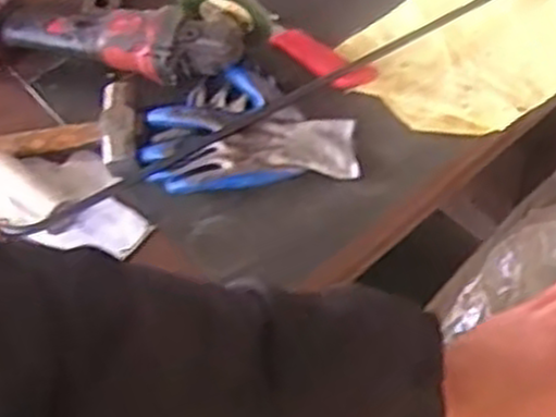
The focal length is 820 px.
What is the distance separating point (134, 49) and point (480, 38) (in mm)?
384

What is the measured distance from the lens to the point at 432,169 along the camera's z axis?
2.708 feet

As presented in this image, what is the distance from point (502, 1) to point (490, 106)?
151 mm

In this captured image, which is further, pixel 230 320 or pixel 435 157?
pixel 435 157

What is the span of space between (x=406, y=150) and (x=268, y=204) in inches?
5.99

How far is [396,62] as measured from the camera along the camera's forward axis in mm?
899

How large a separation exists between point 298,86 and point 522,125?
24.6cm

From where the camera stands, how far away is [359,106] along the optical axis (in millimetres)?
883

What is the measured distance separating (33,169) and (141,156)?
4.88 inches

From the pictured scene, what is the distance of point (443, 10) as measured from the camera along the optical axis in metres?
0.94

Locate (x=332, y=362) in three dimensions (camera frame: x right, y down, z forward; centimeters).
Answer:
(3.0, 8.3, 44.1)

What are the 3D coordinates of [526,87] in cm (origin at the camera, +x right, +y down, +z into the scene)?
(27.2, -13.3, 88.5)

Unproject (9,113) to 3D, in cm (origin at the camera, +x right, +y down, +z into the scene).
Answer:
(-30.3, -10.7, 96.6)

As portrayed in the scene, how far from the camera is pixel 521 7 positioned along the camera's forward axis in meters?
0.94

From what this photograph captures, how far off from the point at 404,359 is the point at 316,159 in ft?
1.39

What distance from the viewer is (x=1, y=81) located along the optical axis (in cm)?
97.0

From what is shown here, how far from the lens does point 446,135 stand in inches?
33.44

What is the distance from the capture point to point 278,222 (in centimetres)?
84.2

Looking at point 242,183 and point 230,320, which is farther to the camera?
point 242,183

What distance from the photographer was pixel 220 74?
0.90 m
